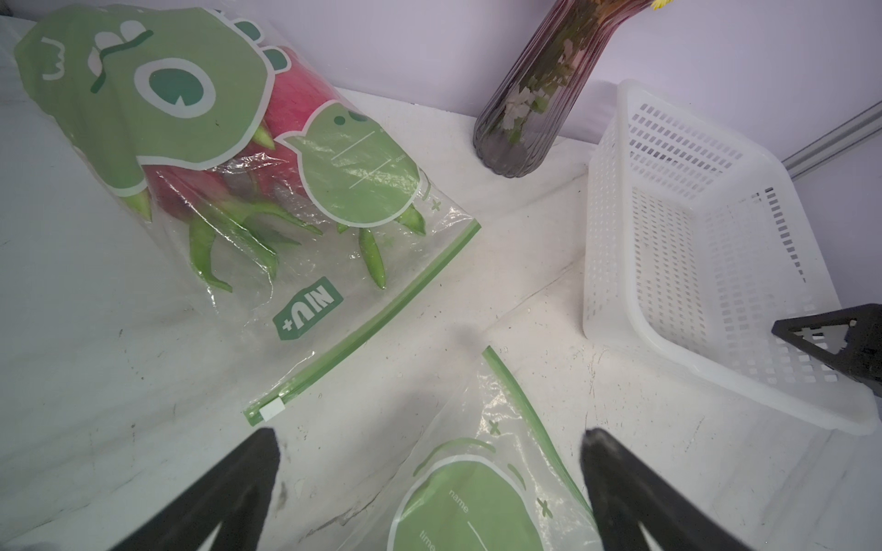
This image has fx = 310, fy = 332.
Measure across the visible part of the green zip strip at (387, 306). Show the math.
Real size ≈ 24.6 cm
Edge pixels: (249, 422), (474, 234)
Size in the image = sqrt((474 - 249)^2 + (422 - 234)^2) = 293 px
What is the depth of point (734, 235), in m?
0.433
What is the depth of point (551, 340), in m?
0.340
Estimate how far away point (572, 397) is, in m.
0.320
